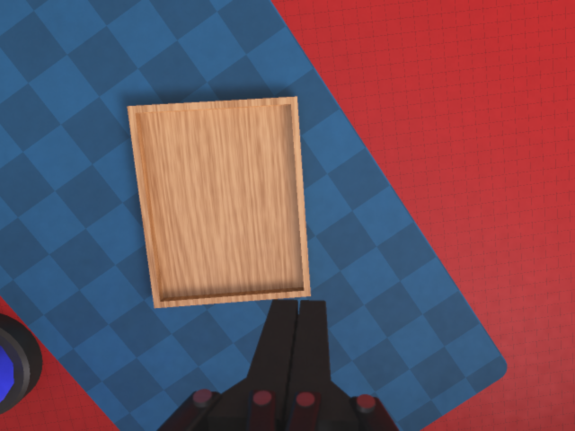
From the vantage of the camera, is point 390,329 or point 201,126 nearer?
point 201,126

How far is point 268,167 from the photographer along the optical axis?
355 millimetres

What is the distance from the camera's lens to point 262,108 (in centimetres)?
34.7

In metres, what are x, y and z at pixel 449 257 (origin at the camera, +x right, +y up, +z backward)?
(0.147, -0.038, -0.368)

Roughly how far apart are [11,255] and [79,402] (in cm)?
14.6

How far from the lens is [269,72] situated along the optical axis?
0.345 metres

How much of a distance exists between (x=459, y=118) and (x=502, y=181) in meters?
0.068

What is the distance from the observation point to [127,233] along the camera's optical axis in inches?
14.58

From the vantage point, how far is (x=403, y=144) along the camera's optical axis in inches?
13.87

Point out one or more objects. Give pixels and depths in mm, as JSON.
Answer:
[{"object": "tray", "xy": [222, 200], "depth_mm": 360}]

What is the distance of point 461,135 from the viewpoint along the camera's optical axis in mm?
350

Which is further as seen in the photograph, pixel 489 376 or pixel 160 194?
pixel 489 376

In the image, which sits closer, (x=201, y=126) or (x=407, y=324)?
(x=201, y=126)

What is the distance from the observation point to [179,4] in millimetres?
339

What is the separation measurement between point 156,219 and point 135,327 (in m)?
0.101

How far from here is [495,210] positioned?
14.15 inches

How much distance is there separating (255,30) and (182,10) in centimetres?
5.9

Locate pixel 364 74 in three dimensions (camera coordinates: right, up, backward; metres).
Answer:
(0.064, 0.118, -0.344)
